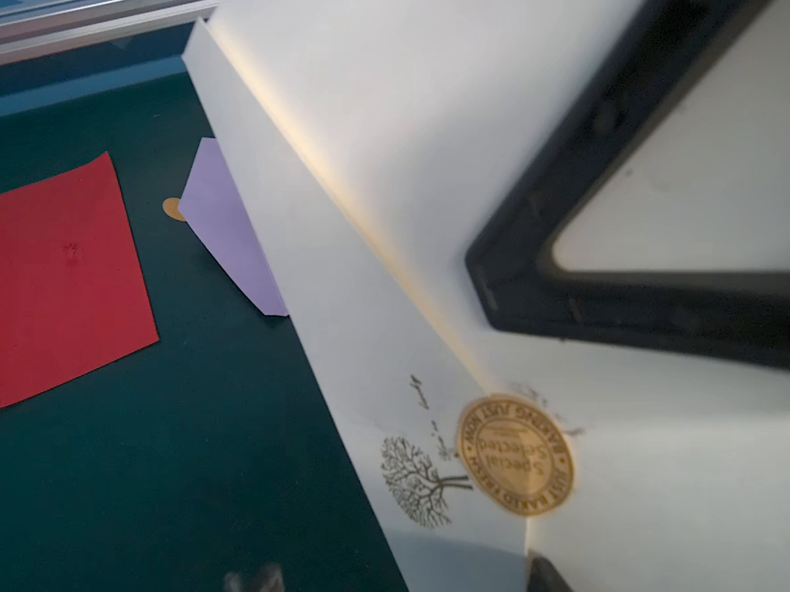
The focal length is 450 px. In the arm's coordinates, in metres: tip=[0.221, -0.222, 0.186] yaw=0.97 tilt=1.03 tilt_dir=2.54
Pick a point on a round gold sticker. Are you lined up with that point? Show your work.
Round gold sticker: pixel (515, 454)
Going straight down, the gripper lands at: (405, 580)
Error right in the image ≈ 0.022 m
Error up in the image ≈ 0.017 m
Image right, in the arm's axes = (cos(yaw), sin(yaw)) = (cos(0.97), sin(0.97)) = (0.565, 0.825)
Image up, in the arm's axes = (-sin(yaw), cos(yaw)) = (-0.825, 0.565)
Move = error right * image right + error up * image up = 0.022 * (0.565, 0.825) + 0.017 * (-0.825, 0.565) = (-0.002, 0.028) m
Target = tip + move = (0.221, -0.222) + (-0.002, 0.028) = (0.219, -0.194) m
Distance to move = sqrt((-0.002)^2 + 0.028^2) = 0.028 m
Lined up (within 0.02 m)? 0.028 >= 0.02, so no
